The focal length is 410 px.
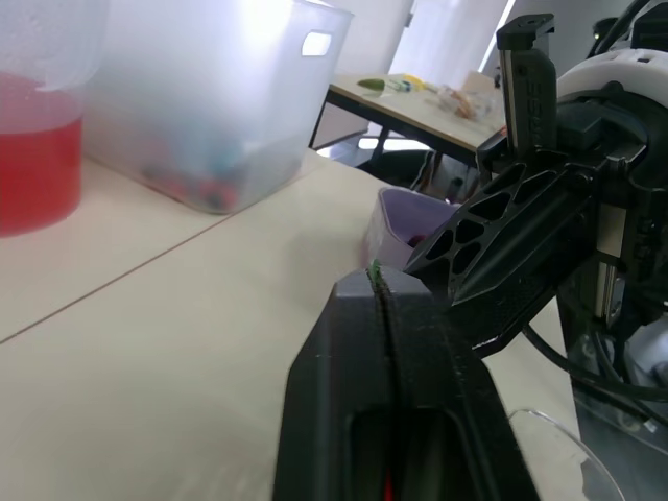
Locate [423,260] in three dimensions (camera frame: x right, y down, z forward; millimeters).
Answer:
(24, 2, 109)

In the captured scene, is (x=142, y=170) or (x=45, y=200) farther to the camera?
(x=142, y=170)

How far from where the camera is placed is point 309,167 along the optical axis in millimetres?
658

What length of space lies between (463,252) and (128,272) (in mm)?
313

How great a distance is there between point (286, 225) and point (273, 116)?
12.3cm

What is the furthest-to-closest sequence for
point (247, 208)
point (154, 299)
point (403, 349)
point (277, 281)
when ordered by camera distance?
1. point (247, 208)
2. point (277, 281)
3. point (154, 299)
4. point (403, 349)

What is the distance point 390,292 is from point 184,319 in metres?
0.270

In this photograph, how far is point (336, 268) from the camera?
0.439 meters

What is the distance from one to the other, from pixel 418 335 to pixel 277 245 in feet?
1.255

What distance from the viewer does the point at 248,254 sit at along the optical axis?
413mm

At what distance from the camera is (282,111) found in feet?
1.448

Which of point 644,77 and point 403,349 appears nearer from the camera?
point 403,349

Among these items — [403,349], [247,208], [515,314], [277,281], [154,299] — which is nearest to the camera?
[403,349]

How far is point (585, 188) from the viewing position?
11.1 centimetres

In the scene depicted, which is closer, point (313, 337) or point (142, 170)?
point (313, 337)

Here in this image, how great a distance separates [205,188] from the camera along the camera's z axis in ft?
1.414

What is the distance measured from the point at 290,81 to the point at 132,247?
228 mm

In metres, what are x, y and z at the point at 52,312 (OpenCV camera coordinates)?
(-0.197, 0.043, 0.284)

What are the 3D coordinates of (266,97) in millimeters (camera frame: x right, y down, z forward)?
(-66, -150, 400)

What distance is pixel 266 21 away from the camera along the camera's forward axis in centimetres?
35.3

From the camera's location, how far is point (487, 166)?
0.476 feet

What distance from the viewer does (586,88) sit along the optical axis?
0.134 metres

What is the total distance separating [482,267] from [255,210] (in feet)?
1.353
